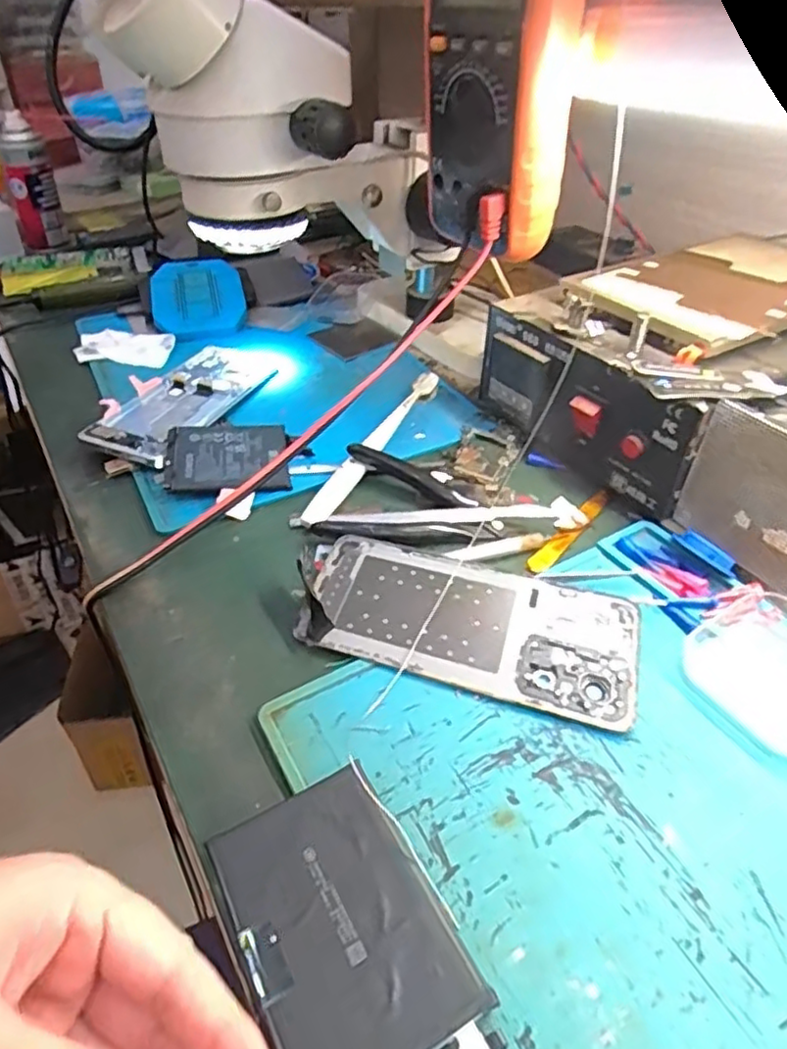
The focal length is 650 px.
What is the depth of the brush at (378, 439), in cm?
44.6
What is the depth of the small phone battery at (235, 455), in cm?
43.0
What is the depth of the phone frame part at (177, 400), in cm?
49.8
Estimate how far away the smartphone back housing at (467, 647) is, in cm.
31.9
